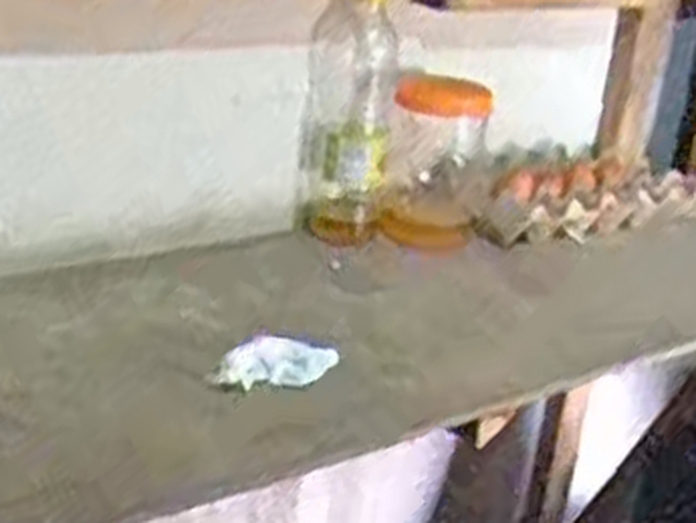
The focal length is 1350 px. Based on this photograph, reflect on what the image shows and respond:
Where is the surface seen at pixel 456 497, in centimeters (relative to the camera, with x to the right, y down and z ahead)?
(15.7, 34.0, 194.7)

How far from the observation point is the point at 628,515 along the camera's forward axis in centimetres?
177.5

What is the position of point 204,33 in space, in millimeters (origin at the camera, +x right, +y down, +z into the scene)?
(-134, -213, 1260)

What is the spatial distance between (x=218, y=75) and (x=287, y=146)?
13.6 centimetres

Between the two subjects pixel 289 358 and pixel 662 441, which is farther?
pixel 662 441

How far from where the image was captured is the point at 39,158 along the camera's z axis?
48.24 inches

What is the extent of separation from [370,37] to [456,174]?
0.18 metres

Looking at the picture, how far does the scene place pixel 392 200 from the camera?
54.35 inches

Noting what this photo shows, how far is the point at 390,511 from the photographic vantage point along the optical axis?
1.67 metres

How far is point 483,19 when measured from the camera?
145.5 centimetres

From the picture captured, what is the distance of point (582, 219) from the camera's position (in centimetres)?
148.9

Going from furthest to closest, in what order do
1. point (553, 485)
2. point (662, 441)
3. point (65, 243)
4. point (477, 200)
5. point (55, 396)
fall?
point (553, 485) > point (662, 441) > point (477, 200) > point (65, 243) > point (55, 396)

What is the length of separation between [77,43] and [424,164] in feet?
1.29

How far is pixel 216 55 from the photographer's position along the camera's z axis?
4.209ft

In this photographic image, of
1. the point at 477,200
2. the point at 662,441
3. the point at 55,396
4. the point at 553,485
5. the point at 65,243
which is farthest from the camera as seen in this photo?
the point at 553,485

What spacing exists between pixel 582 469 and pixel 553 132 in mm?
481

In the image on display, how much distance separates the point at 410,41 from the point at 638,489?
67.8cm

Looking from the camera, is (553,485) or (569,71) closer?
(569,71)

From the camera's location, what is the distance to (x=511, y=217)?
58.05 inches

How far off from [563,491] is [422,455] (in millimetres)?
277

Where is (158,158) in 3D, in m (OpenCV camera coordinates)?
(-0.181, -0.098, 1.280)

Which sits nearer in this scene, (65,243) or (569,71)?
(65,243)

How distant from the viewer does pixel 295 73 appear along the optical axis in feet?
4.50
